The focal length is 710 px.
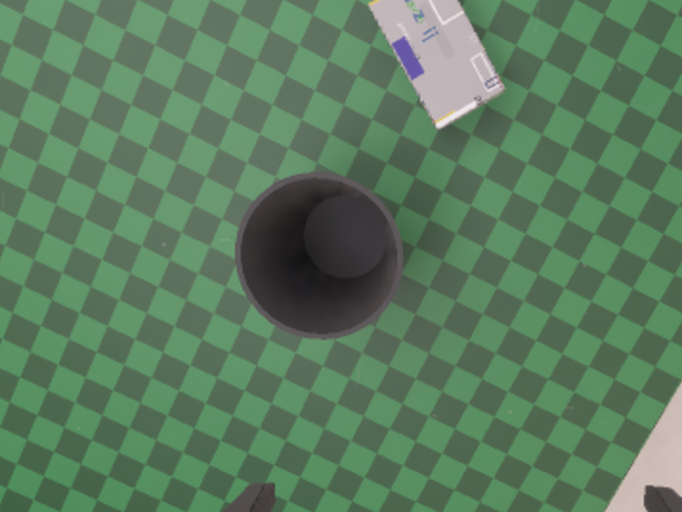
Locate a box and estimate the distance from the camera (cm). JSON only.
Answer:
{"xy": [436, 46], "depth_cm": 41.8}

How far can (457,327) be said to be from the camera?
1.541ft

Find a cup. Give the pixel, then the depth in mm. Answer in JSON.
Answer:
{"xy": [319, 255], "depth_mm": 472}

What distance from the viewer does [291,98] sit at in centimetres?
46.6

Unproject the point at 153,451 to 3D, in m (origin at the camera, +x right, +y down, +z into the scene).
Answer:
(-0.130, 0.139, 0.511)

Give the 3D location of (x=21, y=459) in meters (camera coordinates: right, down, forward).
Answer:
(-0.223, 0.145, 0.524)

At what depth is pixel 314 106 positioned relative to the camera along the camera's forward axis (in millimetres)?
465

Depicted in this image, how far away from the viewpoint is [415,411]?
481 mm

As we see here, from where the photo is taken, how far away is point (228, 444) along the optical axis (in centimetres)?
50.2

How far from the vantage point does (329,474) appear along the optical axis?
49.6 cm

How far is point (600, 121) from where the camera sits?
44.0 cm

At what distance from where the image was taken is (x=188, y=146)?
479mm
